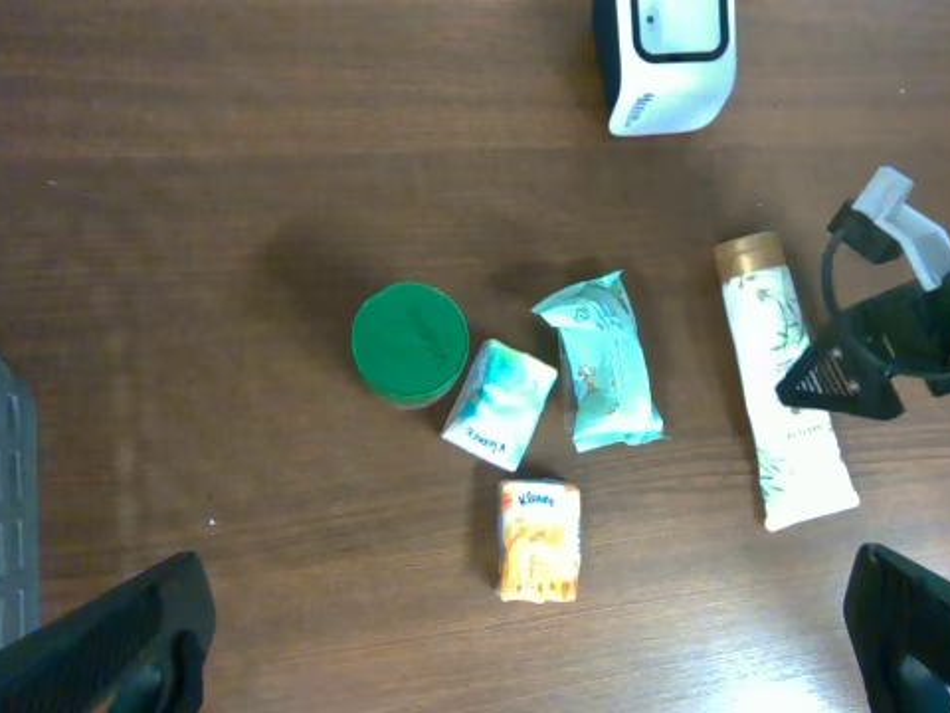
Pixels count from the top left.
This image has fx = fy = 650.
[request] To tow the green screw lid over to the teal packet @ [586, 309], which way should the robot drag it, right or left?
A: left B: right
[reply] B: right
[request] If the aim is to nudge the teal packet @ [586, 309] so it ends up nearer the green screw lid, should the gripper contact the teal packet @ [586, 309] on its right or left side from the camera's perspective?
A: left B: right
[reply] B: right
